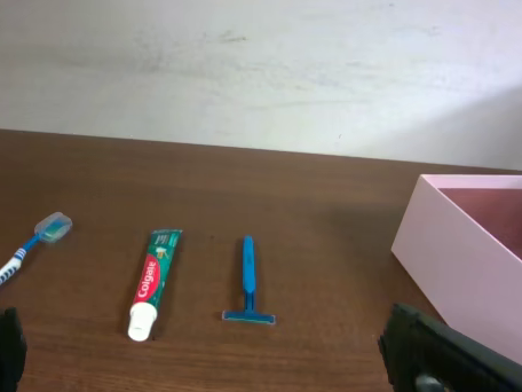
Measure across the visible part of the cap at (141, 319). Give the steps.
True size: about 2.8 cm
Endpoints: (139, 341), (144, 302)
Apparent size = sqrt((144 - 139)^2 + (341 - 302)^2) = 39 px
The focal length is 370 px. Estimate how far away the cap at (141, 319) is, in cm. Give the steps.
Depth = focal length * true size / apparent size = 370 * 2.8 / 39 = 26.6 cm
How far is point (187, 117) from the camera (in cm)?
61.0
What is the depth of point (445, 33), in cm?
50.9
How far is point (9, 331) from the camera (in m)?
0.09
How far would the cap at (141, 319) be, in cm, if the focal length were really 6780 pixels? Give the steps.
Depth = focal length * true size / apparent size = 6780 * 2.8 / 39 = 486.8 cm
